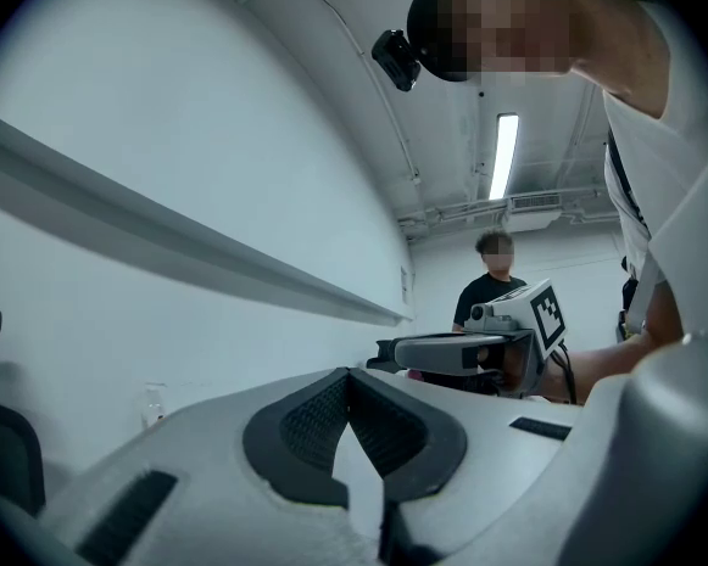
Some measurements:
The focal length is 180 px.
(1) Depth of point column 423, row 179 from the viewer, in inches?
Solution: 92.8
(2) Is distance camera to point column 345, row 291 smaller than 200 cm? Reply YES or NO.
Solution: YES
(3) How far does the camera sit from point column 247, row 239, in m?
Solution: 0.568
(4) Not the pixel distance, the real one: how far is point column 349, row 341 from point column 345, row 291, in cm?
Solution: 48.6
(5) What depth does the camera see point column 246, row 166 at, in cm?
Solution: 56.7
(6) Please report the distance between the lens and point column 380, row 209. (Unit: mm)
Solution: 2147
